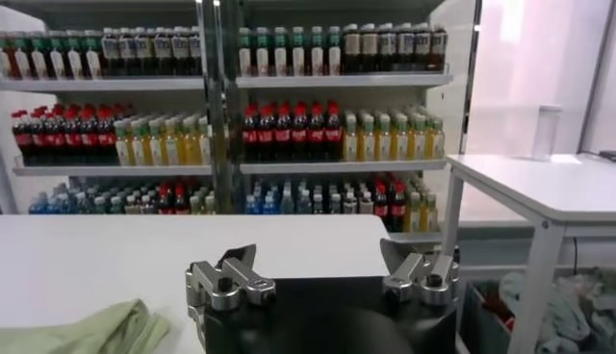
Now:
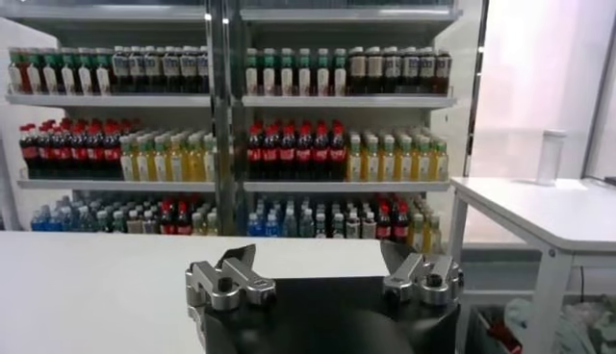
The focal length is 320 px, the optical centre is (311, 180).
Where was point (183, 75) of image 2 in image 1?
[175, 57]
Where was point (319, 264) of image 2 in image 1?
[315, 239]
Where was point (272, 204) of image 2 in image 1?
[269, 186]
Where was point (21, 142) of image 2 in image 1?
[14, 129]
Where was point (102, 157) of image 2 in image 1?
[97, 142]
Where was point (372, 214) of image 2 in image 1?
[368, 194]
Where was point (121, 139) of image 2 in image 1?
[115, 123]
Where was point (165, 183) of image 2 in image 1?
[161, 167]
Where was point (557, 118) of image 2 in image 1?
[554, 95]
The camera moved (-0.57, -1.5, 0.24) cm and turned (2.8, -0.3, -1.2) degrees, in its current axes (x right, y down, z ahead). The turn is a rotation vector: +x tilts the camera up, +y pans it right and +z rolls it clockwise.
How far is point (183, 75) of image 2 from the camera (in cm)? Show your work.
Same point in image 1: (175, 57)
Lens distortion: small
Corrected for the turn = (175, 57) rotated by (-2.8, 0.3, 1.2) degrees = (182, 72)
Shift in y = 72 - 75 = -3 px, too small to triangulate
Depth: about 133.4 cm
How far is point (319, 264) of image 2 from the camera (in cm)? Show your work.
Same point in image 1: (315, 239)
Lens distortion: small
Corrected for the turn = (315, 239) rotated by (-2.8, 0.3, 1.2) degrees = (315, 255)
Shift in y = 255 - 264 = -9 px, too small to triangulate
Depth: about 57.0 cm
